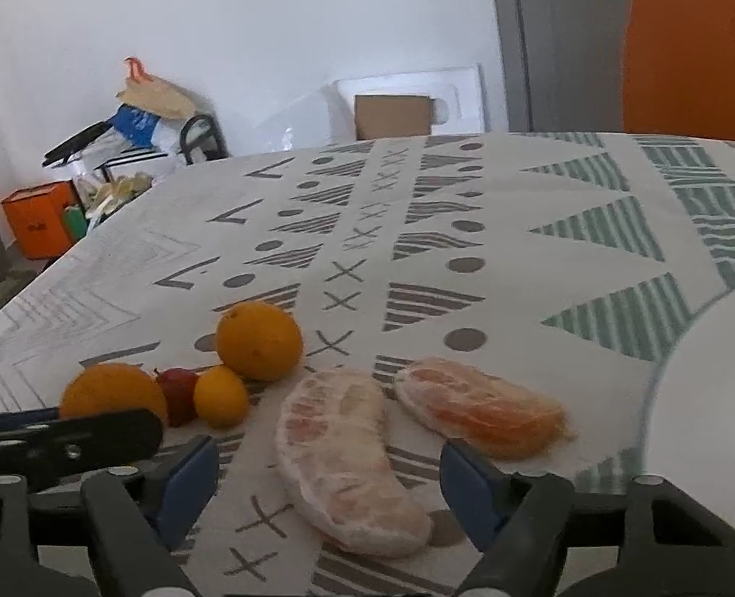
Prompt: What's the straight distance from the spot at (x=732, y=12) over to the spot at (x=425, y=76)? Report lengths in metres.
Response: 1.138 metres

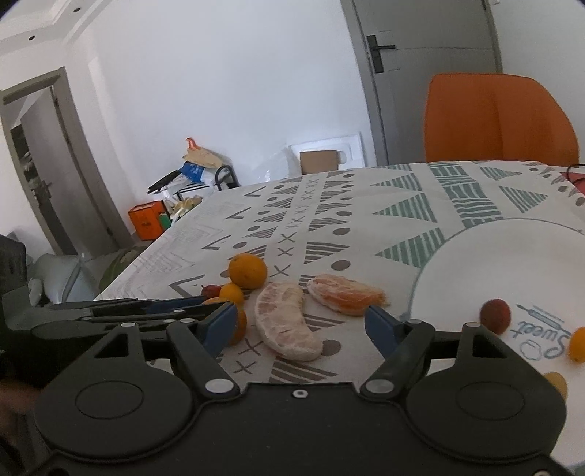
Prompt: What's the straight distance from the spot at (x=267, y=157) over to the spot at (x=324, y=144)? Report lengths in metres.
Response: 0.411 metres

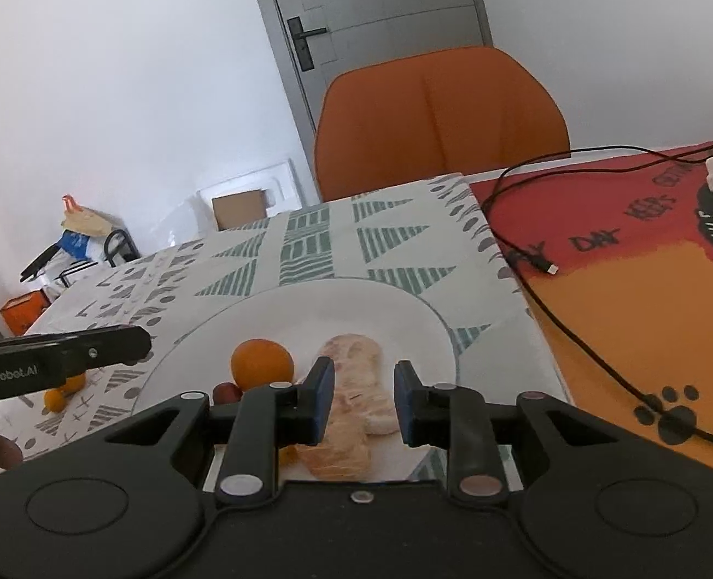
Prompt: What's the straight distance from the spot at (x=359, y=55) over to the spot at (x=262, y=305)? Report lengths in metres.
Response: 1.506 metres

